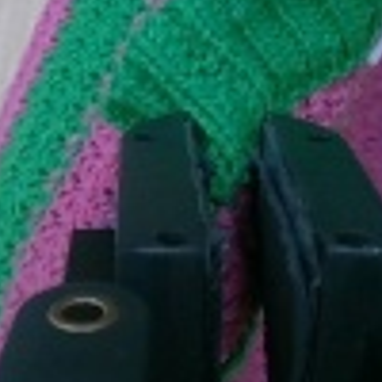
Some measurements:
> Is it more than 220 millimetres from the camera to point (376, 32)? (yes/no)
No.
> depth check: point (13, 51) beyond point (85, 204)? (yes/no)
Yes.
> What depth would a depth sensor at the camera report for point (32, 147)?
134 millimetres.
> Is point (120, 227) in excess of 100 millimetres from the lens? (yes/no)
No.
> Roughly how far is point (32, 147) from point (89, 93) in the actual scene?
13 millimetres.
